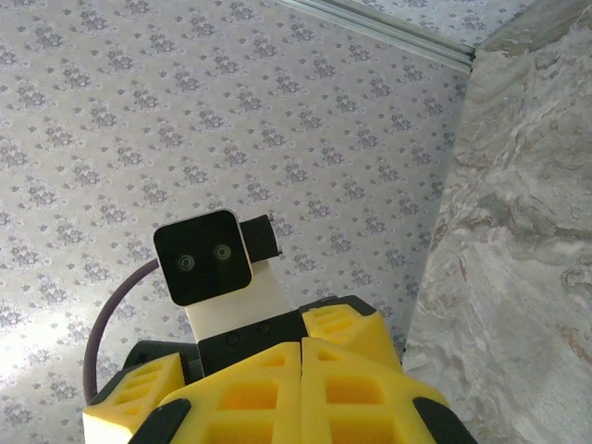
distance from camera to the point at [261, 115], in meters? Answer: The point at [261, 115] sits about 0.740 m away.
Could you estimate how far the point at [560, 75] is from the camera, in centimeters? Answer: Approximately 50.5 cm.
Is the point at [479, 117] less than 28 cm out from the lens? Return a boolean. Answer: False
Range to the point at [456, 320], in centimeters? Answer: 58.4 cm.
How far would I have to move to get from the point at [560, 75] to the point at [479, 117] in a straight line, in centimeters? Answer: Estimated: 16.6 cm.
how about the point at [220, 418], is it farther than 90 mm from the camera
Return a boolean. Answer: False
